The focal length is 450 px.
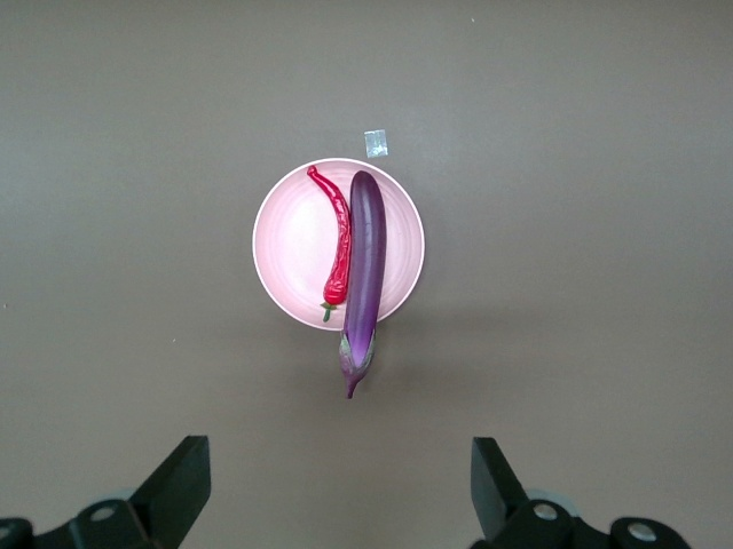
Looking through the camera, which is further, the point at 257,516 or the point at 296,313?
the point at 257,516

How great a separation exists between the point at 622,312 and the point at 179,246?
54.1 centimetres

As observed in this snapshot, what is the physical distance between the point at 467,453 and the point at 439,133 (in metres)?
0.393

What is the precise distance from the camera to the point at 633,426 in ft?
1.779

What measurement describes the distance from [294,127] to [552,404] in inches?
17.96

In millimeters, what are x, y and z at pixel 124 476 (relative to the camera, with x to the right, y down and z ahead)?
(-327, 262, 585)

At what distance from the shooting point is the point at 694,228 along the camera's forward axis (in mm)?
510

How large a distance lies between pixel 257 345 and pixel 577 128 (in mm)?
458

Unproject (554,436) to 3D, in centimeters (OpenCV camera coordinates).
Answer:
(23.0, 19.5, 54.9)

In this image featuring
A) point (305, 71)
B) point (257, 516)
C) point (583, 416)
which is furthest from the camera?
point (257, 516)

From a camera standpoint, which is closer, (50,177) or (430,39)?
(430,39)

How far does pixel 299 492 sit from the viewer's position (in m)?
0.576

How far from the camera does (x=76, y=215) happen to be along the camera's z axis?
21.37 inches

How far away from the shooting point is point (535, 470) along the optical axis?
55.5 cm

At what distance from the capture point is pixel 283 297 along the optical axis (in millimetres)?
518

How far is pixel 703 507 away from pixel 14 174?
0.949 metres

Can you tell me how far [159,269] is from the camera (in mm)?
546

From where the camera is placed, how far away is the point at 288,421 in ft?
1.850

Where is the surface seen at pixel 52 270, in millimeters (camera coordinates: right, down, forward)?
(-400, -11, 553)

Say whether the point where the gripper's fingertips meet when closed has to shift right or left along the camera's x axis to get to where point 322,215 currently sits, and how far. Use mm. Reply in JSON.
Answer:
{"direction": "left", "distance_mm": 45}

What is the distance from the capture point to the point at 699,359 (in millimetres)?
528

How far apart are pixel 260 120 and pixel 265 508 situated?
49.2cm

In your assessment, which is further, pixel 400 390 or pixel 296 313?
pixel 400 390

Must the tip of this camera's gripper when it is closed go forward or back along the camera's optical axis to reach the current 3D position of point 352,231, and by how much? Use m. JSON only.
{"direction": "forward", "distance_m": 0.318}

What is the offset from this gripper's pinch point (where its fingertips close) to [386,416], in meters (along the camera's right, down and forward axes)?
(0.031, 0.110, 0.392)

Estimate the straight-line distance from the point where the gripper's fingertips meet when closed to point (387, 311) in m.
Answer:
0.353

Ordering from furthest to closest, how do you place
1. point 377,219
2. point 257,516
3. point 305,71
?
point 257,516
point 305,71
point 377,219
